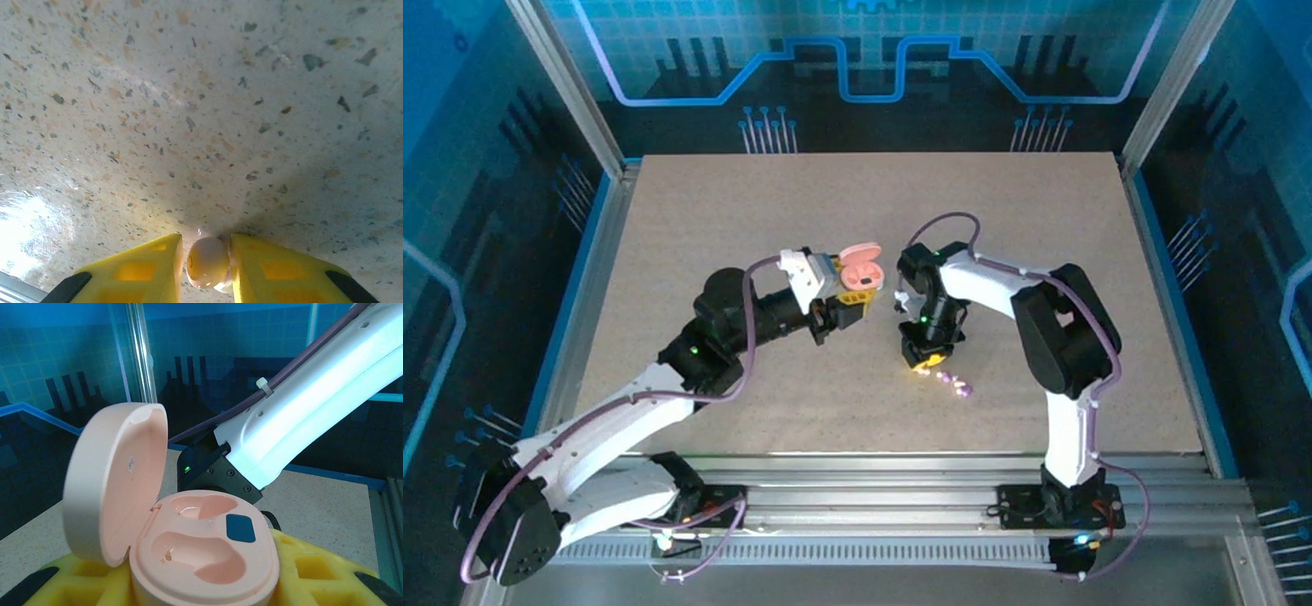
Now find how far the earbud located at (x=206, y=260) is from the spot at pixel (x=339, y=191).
4.9 cm.

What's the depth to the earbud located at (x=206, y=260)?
8.6 cm.

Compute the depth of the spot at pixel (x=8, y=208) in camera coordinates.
12.6 cm.

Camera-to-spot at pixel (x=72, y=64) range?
6.6 cm.

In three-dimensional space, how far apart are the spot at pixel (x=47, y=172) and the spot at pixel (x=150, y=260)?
6.0 cm.

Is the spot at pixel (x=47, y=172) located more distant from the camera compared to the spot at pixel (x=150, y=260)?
Yes.

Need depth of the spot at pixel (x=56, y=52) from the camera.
6.5 cm.

